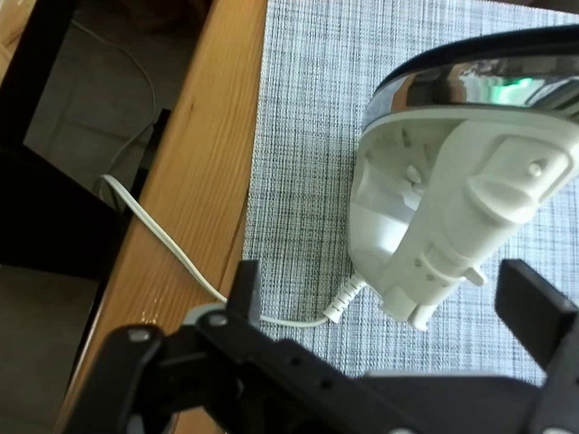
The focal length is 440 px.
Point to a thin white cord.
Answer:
(167, 241)

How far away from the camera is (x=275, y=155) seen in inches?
14.77

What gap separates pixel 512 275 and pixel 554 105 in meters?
0.060

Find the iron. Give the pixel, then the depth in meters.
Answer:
[469, 181], 0.182 meters

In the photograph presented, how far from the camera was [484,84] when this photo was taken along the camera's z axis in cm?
17.1

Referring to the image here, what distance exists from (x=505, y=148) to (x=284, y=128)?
23.5 centimetres

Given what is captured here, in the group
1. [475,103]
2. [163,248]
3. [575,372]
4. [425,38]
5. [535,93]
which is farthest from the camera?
[425,38]

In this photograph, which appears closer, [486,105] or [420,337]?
[486,105]

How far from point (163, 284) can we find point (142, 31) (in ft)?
2.766

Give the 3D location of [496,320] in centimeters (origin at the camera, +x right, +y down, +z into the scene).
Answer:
(17.5, 8.8, 37.1)

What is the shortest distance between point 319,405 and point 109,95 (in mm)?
1032

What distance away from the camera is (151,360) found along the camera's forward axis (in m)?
0.099

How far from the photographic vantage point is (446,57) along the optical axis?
0.631 feet

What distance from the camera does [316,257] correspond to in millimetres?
366

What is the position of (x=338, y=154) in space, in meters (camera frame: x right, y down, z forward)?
(0.043, -0.054, 0.382)

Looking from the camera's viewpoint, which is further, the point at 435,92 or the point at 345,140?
the point at 345,140

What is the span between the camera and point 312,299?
0.361 metres

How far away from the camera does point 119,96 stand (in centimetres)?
98.2

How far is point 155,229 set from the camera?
0.357 m
